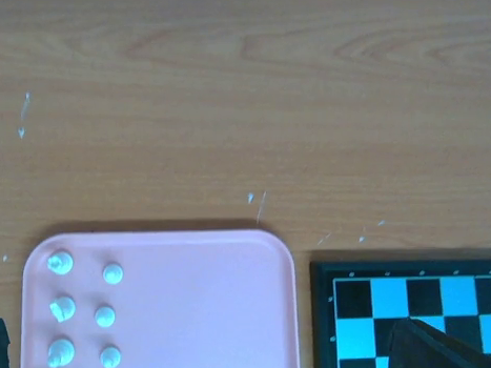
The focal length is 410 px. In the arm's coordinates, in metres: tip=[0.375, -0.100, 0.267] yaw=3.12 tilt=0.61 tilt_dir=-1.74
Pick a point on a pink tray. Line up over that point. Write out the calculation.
Pink tray: at (203, 331)
Where the gripper would land: (166, 287)
Error right in the image: about 0.031 m
Error up in the image: about -0.036 m
Image right, in the arm's axes = (cos(yaw), sin(yaw)) = (cos(3.12), sin(3.12)) = (-1.000, 0.022)
Image up, in the arm's axes = (-sin(yaw), cos(yaw)) = (-0.022, -1.000)
Move = error right * image right + error up * image up = 0.031 * (-1.000, 0.022) + (-0.036) * (-0.022, -1.000) = (-0.030, 0.037) m
Target = tip + move = (0.375, -0.100) + (-0.030, 0.037) = (0.345, -0.063) m
Length of the move = sqrt((-0.030)^2 + 0.037^2) = 0.048 m
Already lined up (within 0.02 m)? 0.048 >= 0.02, so no
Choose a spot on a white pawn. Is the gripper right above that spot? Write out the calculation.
White pawn: at (60, 351)
Where the gripper would land: (166, 287)
Error right in the image: about -0.084 m
Error up in the image: about -0.050 m
Image right, in the arm's axes = (cos(yaw), sin(yaw)) = (cos(3.12), sin(3.12)) = (-1.000, 0.022)
Image up, in the arm's axes = (-sin(yaw), cos(yaw)) = (-0.022, -1.000)
Move = error right * image right + error up * image up = -0.084 * (-1.000, 0.022) + (-0.050) * (-0.022, -1.000) = (0.085, 0.048) m
Target = tip + move = (0.375, -0.100) + (0.085, 0.048) = (0.460, -0.052) m
Length of the move = sqrt(0.085^2 + 0.048^2) = 0.098 m
Lined up (within 0.02 m)? 0.098 >= 0.02, so no
